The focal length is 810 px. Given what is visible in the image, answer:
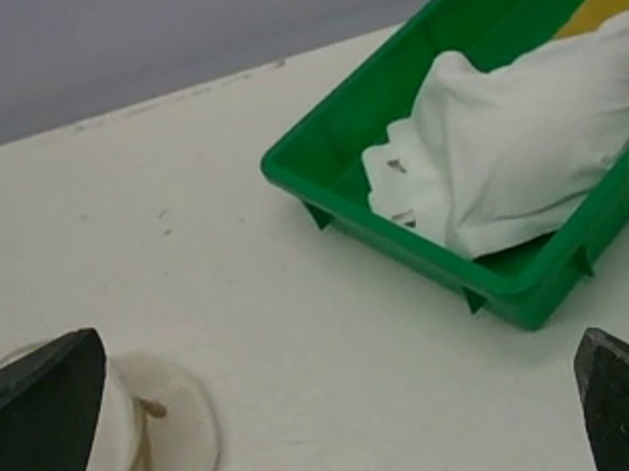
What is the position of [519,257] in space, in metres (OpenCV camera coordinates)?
(0.133, 0.014, 0.519)

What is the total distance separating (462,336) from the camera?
502 mm

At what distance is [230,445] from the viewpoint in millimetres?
515

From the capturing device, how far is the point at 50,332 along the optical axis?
0.653 meters

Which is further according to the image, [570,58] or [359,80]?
[359,80]

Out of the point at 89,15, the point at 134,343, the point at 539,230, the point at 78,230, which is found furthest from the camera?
the point at 89,15

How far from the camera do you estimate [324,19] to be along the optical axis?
0.799 m

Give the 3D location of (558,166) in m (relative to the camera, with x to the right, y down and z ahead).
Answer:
(0.151, -0.042, 0.493)

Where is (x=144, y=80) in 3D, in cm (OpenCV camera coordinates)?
(-18.2, -16.6, 86.9)

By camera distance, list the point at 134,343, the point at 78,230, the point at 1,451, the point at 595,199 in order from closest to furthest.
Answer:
1. the point at 1,451
2. the point at 595,199
3. the point at 134,343
4. the point at 78,230

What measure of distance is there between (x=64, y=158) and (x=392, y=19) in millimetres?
360

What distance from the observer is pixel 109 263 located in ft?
2.247

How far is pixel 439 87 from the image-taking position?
566 mm

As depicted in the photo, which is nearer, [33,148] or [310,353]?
[310,353]

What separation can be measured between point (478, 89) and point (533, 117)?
50mm

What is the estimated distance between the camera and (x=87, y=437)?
0.142 meters

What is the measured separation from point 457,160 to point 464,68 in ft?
0.245

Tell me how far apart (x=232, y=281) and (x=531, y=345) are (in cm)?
23.7

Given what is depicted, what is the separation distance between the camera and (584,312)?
1.574ft

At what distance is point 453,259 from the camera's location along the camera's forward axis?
0.464 m

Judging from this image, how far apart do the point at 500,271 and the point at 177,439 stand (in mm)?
233

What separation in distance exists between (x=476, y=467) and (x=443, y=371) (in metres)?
0.067
